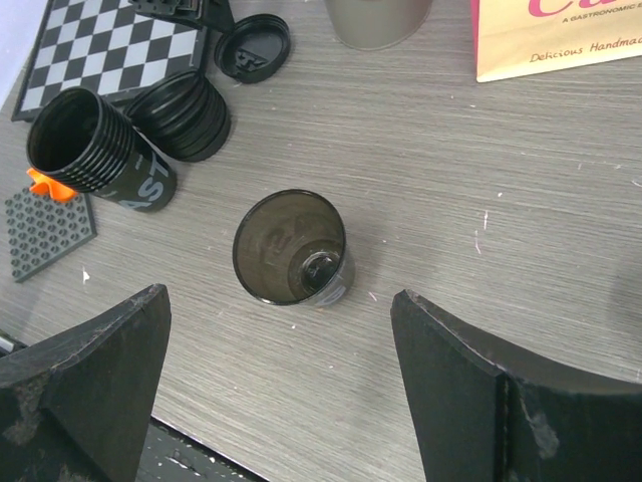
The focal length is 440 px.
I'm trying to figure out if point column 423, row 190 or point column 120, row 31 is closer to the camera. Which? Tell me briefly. Point column 423, row 190 is the nearer one.
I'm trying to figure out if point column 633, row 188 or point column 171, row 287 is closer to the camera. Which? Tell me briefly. Point column 633, row 188 is the nearer one.
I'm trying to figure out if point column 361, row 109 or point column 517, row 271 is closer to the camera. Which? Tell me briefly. Point column 517, row 271 is the nearer one.
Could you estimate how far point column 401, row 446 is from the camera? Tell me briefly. Around 33.9 cm.
